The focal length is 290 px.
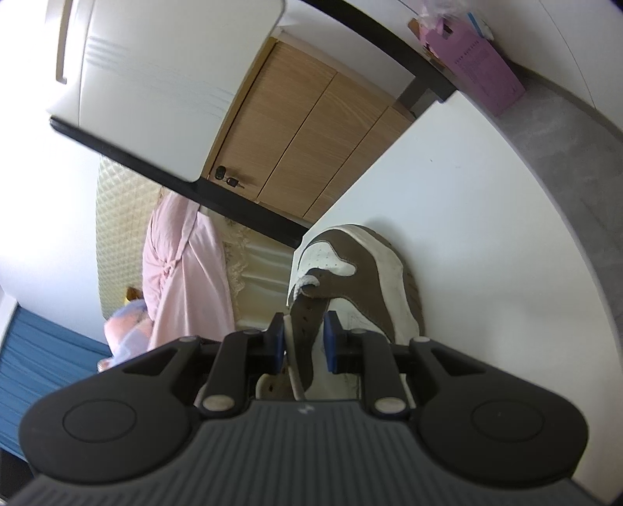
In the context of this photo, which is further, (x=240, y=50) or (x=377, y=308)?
(x=240, y=50)

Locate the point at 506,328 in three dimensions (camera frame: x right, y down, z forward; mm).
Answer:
(118, 45, 135)

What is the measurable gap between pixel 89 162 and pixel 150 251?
0.740 m

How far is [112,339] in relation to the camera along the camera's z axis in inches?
43.36

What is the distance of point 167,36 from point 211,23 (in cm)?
5.5

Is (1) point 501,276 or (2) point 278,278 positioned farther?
(2) point 278,278

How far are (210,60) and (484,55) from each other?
2.043ft

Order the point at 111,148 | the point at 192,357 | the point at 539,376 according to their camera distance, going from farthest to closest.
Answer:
1. the point at 111,148
2. the point at 539,376
3. the point at 192,357

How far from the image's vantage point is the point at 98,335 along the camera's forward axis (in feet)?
7.553

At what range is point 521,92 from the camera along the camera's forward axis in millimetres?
521

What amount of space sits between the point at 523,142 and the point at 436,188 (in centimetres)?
55.2

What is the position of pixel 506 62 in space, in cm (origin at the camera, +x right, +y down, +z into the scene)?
(53.5, -50.0, 50.2)

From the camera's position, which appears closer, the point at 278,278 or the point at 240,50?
the point at 240,50

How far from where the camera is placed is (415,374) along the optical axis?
3.00 inches

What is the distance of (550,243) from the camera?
12.2cm

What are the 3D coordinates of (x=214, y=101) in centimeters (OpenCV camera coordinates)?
(-10.4, -17.4, 29.7)

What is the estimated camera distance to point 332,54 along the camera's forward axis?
86.8cm

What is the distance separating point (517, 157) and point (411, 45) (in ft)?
3.238

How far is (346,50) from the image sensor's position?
33.71 inches

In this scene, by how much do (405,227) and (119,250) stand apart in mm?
1531

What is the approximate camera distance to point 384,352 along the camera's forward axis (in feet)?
0.263

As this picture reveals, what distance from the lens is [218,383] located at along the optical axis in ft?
0.205

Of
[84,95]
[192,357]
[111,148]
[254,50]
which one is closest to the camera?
[192,357]
